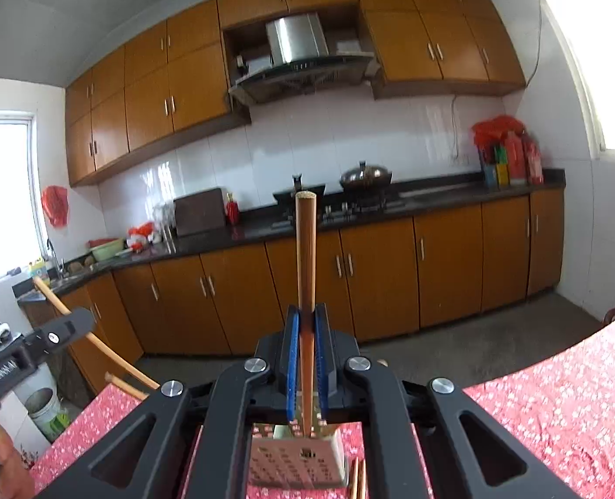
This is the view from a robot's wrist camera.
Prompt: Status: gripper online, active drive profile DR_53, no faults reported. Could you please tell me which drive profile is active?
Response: The active drive profile is DR_53.

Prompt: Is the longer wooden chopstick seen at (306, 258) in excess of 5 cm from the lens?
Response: Yes.

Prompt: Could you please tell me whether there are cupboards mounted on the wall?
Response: Yes, there are.

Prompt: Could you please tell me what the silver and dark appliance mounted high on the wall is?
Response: It is a range hood.

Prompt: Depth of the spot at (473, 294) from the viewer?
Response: 136 cm.

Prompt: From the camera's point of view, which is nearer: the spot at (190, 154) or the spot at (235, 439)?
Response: The spot at (235, 439).

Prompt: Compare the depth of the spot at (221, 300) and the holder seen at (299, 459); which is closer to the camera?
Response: The holder seen at (299, 459).

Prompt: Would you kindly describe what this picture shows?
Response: A black gripper holds an upright wooden stick above a pale perforated holder on a pink patterned cloth, in a kitchen with brown cupboards and a dark countertop.

